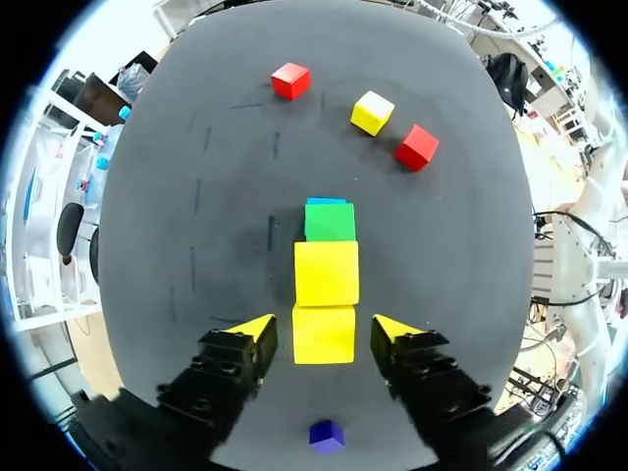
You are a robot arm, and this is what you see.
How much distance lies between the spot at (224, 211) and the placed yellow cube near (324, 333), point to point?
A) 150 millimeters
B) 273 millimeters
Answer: A)
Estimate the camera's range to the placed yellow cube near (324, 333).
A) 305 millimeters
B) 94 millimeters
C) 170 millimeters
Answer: B)
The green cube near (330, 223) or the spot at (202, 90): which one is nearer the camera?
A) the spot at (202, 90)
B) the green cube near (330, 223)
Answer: B)
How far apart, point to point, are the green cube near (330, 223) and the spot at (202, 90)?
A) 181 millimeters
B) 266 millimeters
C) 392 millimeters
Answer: B)
